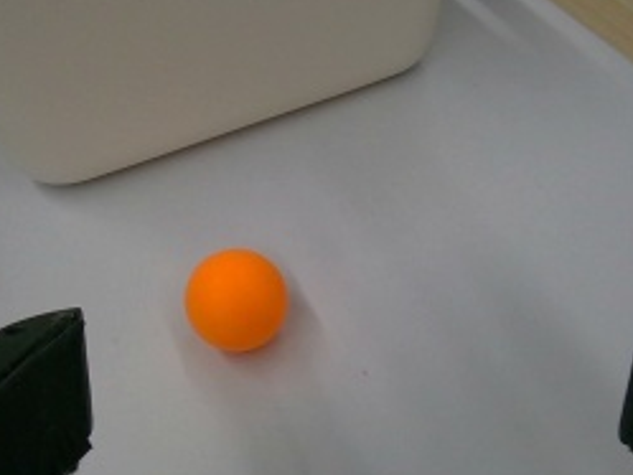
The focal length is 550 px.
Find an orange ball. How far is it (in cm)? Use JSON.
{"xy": [237, 293], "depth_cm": 20.3}
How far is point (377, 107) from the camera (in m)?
0.31
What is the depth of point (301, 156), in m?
0.29
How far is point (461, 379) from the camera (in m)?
0.22
